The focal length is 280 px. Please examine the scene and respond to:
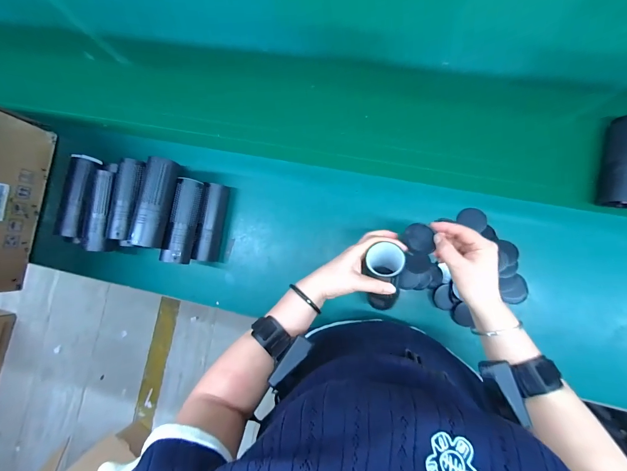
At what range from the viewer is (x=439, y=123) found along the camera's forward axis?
2.115ft

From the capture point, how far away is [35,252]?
2.240 ft

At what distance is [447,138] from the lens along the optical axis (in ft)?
2.117

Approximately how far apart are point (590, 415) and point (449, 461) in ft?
0.828

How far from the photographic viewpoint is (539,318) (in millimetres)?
535

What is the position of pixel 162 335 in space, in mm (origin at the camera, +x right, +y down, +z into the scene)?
(-734, 488, 1390)

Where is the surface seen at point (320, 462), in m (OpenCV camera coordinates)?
(0.004, 0.144, 0.181)

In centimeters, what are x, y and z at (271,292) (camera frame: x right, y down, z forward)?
(-8.8, 11.9, 59.1)

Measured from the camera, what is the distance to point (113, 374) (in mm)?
1422

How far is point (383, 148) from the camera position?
0.659 meters

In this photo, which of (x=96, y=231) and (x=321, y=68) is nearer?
(x=96, y=231)

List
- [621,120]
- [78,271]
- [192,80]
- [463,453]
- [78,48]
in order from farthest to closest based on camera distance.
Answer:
[78,48], [192,80], [78,271], [621,120], [463,453]

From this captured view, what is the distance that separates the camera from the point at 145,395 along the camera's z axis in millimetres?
1347

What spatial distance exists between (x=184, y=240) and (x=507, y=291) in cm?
62.4

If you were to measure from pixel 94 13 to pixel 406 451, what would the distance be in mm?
1764

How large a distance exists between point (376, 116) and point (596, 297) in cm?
55.5

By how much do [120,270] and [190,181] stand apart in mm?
299

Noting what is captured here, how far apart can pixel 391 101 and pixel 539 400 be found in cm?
58.2

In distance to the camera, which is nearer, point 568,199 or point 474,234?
point 474,234

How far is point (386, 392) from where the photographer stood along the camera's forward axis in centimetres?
22.9

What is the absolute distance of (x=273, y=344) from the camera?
1.207 ft

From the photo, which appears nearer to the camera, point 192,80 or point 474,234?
point 474,234

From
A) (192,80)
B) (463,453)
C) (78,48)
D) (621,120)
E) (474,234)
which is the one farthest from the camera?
(78,48)
